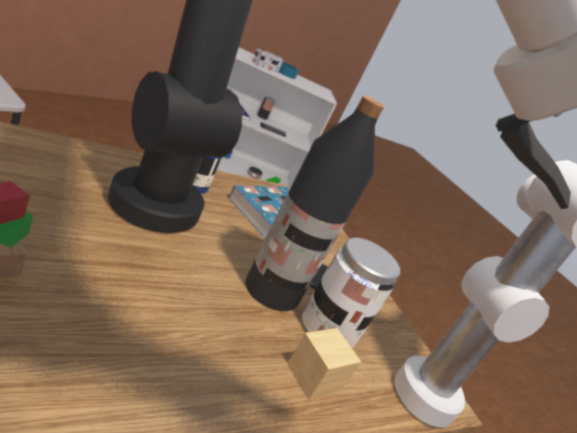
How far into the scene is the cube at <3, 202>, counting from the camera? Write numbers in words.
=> Forty-six centimetres.
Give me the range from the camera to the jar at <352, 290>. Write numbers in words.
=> Fifty-six centimetres.
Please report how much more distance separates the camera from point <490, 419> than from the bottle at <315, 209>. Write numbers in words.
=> One hundred fifty-nine centimetres.
